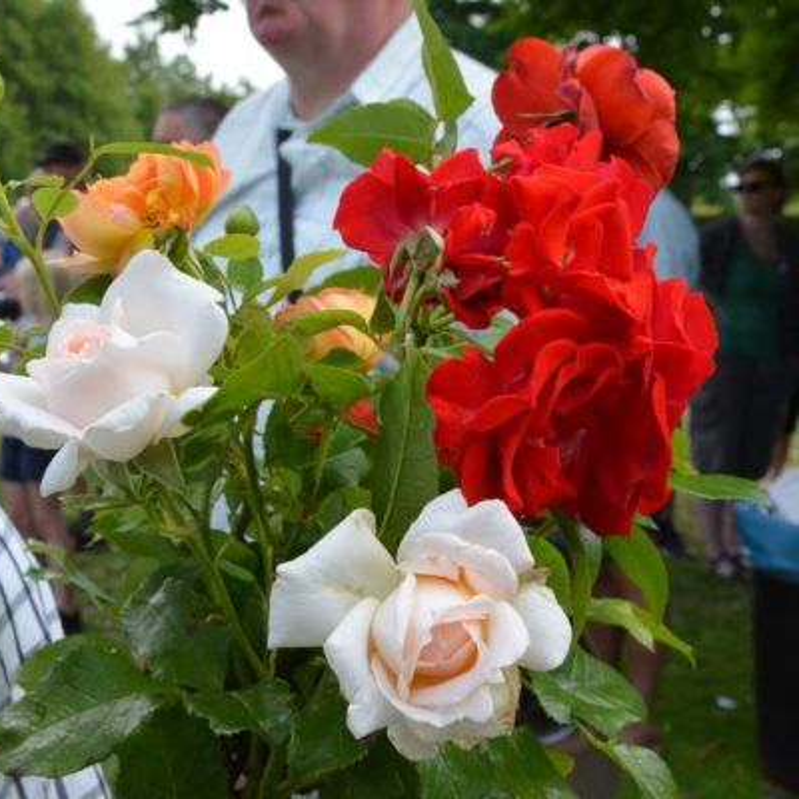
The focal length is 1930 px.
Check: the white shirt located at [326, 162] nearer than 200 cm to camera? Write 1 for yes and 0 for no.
0
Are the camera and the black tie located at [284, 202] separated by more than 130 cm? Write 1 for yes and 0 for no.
1
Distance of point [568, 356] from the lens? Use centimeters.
That's 141.6 cm.
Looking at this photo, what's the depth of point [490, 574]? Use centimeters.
I'd say 140.4 cm.
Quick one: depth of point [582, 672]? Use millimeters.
I'd say 1534 mm.
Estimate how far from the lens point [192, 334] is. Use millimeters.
1447 mm from the camera.
